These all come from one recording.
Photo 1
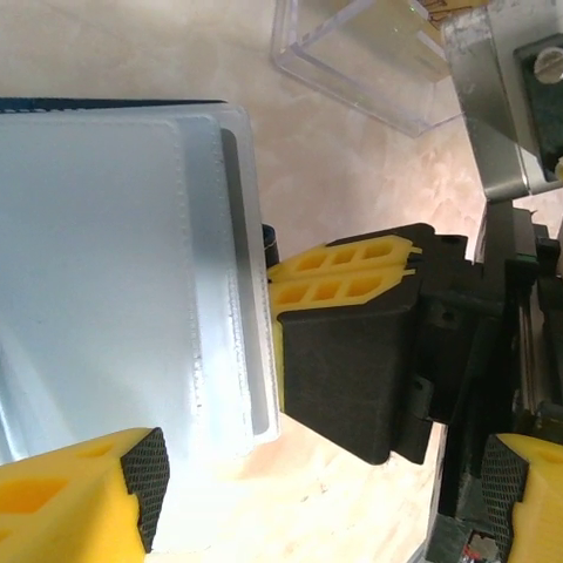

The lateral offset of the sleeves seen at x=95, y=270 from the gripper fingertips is 55 mm left.
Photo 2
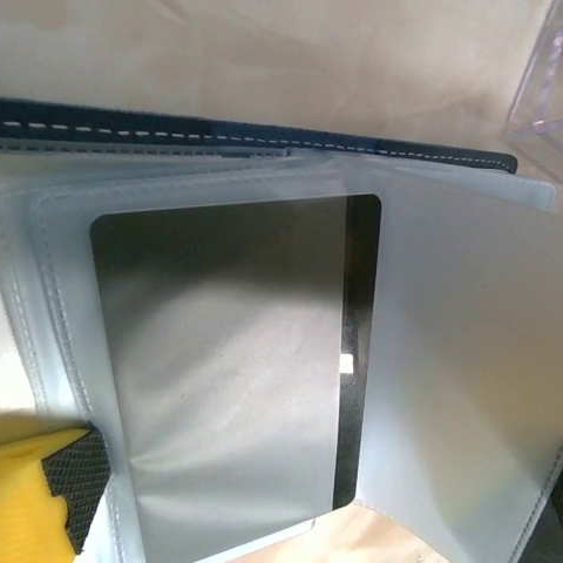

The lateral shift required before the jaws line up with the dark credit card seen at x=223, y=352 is 22 mm left.
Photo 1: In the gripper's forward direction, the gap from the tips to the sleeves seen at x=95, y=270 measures 31 mm.
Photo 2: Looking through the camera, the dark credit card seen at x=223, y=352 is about 101 mm away.
